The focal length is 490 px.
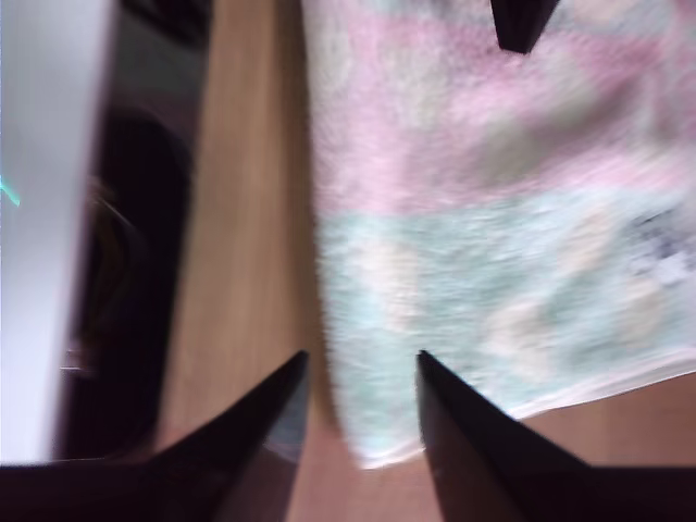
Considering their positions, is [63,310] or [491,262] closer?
[63,310]

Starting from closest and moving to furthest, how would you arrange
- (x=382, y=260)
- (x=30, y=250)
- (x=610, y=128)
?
(x=30, y=250) < (x=382, y=260) < (x=610, y=128)

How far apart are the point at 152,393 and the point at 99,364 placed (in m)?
0.02

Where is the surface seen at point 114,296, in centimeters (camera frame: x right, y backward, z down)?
(-7.6, -15.7, 1.0)

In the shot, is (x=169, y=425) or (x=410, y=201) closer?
(x=169, y=425)

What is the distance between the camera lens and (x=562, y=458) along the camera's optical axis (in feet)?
0.27

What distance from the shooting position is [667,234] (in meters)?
0.23

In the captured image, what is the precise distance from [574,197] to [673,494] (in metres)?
0.17

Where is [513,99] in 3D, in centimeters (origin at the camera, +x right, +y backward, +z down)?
(6.7, -20.9, -7.0)

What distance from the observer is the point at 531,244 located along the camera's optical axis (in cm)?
19.8

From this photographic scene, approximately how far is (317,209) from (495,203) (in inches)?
2.84

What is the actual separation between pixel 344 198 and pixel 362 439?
0.09 metres

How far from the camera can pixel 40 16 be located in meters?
0.16

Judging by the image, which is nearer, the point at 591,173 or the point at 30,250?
the point at 30,250

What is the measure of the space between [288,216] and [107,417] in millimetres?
86

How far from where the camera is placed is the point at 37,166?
0.505 feet

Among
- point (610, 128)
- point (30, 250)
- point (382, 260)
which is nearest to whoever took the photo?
point (30, 250)

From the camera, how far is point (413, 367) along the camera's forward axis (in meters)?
0.18

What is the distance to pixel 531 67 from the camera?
212 mm

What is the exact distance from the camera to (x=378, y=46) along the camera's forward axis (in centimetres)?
19.3

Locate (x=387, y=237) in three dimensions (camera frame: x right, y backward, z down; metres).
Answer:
(0.012, -0.184, -0.010)

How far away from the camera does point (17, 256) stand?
148 millimetres

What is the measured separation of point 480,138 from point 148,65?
127 mm
